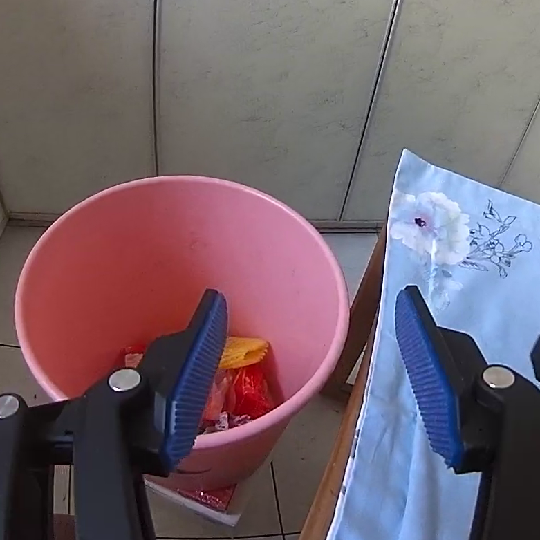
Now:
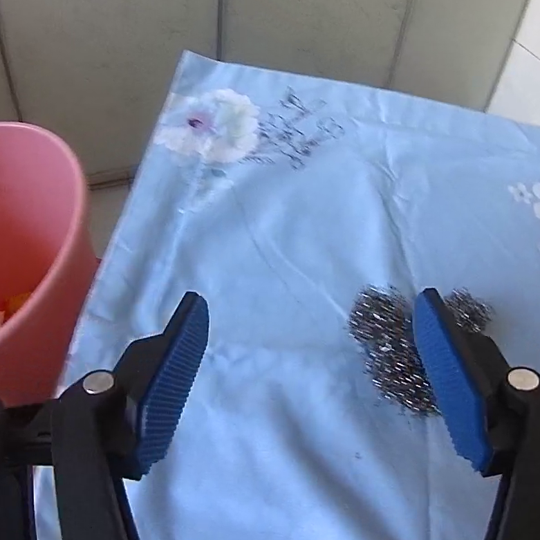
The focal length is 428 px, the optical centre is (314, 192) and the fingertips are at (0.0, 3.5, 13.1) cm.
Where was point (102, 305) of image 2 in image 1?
[380, 387]
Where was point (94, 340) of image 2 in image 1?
[378, 418]
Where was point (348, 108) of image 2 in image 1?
[534, 226]
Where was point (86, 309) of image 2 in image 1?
[368, 391]
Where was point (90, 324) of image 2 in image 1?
[373, 404]
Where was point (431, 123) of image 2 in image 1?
out of view
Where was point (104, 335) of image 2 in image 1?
[386, 414]
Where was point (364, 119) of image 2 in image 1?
out of view
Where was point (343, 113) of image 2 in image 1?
[530, 230]
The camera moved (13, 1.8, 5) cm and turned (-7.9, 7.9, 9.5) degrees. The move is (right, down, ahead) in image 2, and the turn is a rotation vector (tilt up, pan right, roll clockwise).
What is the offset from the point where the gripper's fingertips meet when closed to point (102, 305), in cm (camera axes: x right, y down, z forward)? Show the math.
Same point in image 1: (380, 387)
Lens distortion: too large to triangulate
Depth ≈ 19.4 cm
Right of the camera ≈ -10.8 cm
Down from the camera ≈ 5.8 cm
From the fingertips = (right, down, depth) − fingertips = (-10.8, 5.8, 19.4) − (0.0, 3.5, 13.1) = (-10.8, 2.3, 6.3) cm
Would the fingertips close on that exact spot? no
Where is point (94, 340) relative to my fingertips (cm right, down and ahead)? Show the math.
Same point in image 1: (378, 418)
Lens distortion: too large to triangulate
Depth ≈ 18.0 cm
Right of the camera ≈ -10.8 cm
Down from the camera ≈ 7.3 cm
From the fingertips = (right, down, depth) − fingertips = (-10.8, 7.3, 18.0) − (0.0, 3.5, 13.1) = (-10.8, 3.8, 4.9) cm
Would the fingertips close on that exact spot? no
